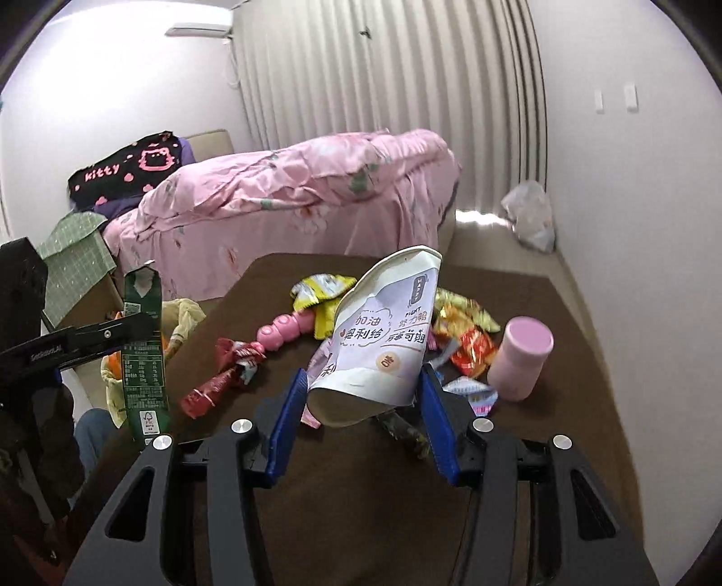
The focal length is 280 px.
<question>What's the range from the camera to the point at column 155, row 331 in meters? Reply in plain English.</question>
<answer>The picture puts the point at column 155, row 331 at a depth of 0.162 m.</answer>
<question>If you measured from the camera, would the point at column 261, row 212 or the wrappers at column 467, row 337 be closer? Reply in plain English.</question>
<answer>In this photo, of the point at column 261, row 212 and the wrappers at column 467, row 337, the one closer to the camera is the wrappers at column 467, row 337.</answer>
<question>Check which of the point at column 438, row 118 and the squashed paper cup at column 383, row 333 is farther from the camera. Reply in plain English.</question>
<answer>Measured from the camera, the farther of the point at column 438, row 118 and the squashed paper cup at column 383, row 333 is the point at column 438, row 118.</answer>
<question>How far does the point at column 560, row 210 lie from the point of view of this shot in meters? Reply in plain English.</question>
<answer>The estimated depth of the point at column 560, row 210 from the camera is 1.361 m.</answer>
<question>How far from the camera would you say the point at column 558, row 407 is in meters? Reply in plain English.</question>
<answer>The distance between the lens and the point at column 558, row 407 is 0.216 m.</answer>
<question>Along the viewing direction, how far away is the point at column 566, row 248 in meters? Reply in plain English.</question>
<answer>The picture puts the point at column 566, row 248 at a depth of 1.258 m.</answer>
<question>camera to the point at column 201, row 192 distance pls
I need it in meters. Reply in plain English.</question>
<answer>The distance from the camera to the point at column 201, row 192 is 0.610 m.</answer>
